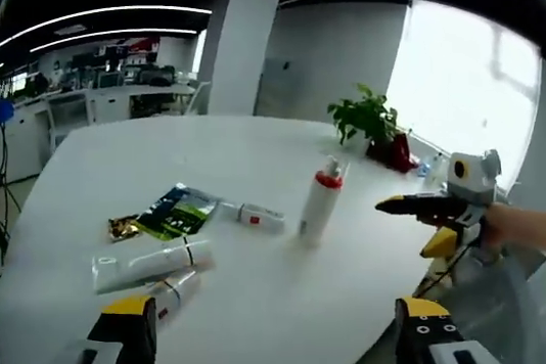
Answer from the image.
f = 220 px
If the sachet at (173, 211) is handed over to where the upright pump bottle at (320, 201) sits, which way does it travel in the image, right or left?
=> right
If you guide a person facing the camera toward the sachet at (173, 211) by clock directions, with 12 straight ahead, is it closer to 9 o'clock or 3 o'clock?
=> 3 o'clock
